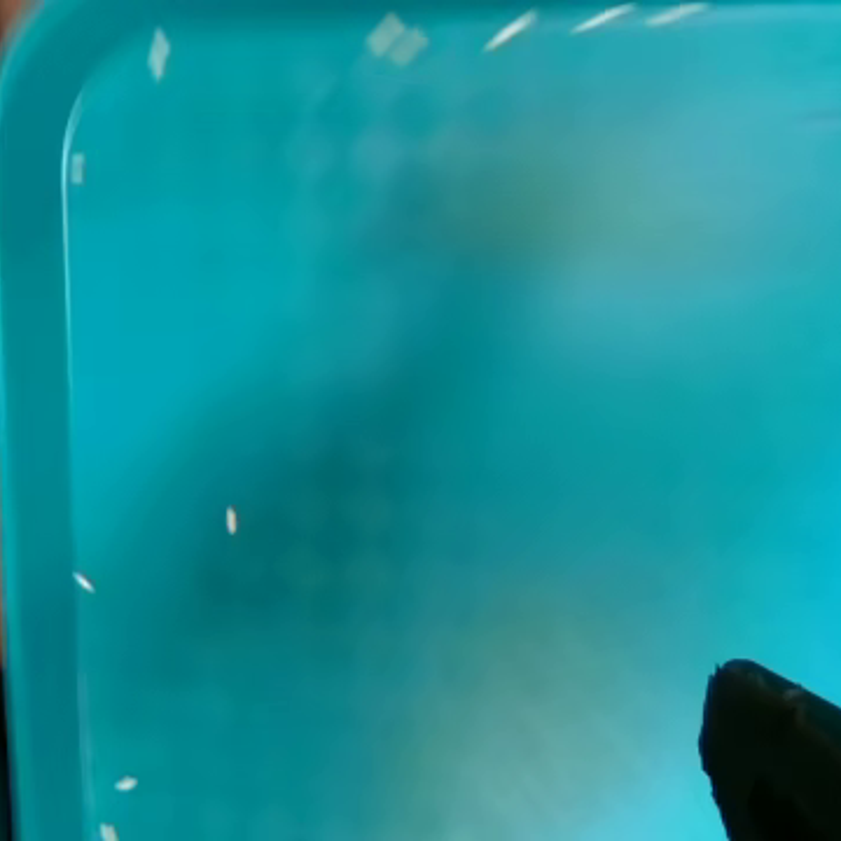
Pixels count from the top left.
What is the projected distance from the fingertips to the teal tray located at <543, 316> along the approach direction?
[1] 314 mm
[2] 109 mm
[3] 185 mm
2
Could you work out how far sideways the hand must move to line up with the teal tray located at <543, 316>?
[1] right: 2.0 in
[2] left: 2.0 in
1
